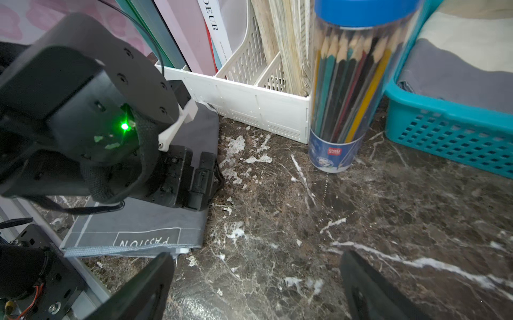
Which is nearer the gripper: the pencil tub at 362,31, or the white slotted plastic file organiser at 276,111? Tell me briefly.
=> Should be the pencil tub.
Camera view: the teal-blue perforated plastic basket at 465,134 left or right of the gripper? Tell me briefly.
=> Right, judging by the image.
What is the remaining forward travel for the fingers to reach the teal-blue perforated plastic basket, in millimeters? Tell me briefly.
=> 119 mm more.
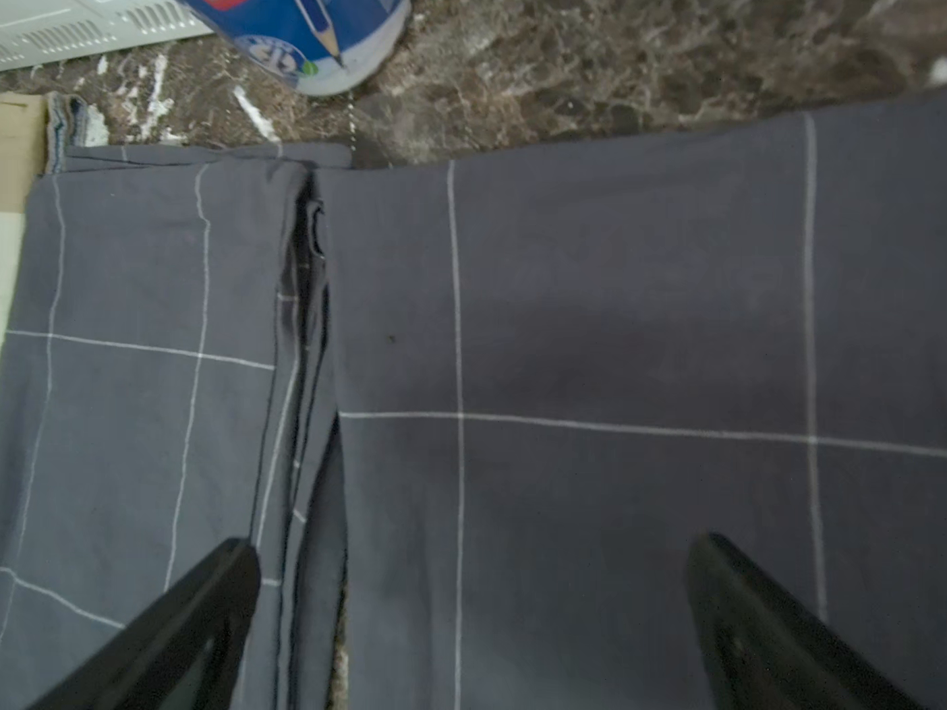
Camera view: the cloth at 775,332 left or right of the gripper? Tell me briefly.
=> Right, judging by the image.
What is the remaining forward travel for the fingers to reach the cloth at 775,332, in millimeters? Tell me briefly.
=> 43 mm more.
